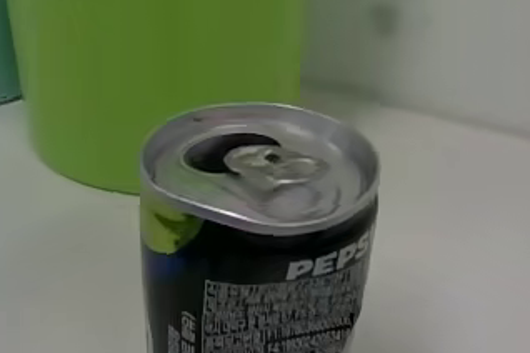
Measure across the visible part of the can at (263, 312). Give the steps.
Actual size ≈ 4.8 cm
Endpoints: (147, 312), (359, 312)
Apparent size = 359 - 147 = 212 px
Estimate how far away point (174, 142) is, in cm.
15.1
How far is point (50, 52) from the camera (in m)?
0.29
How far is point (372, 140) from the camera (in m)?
0.36
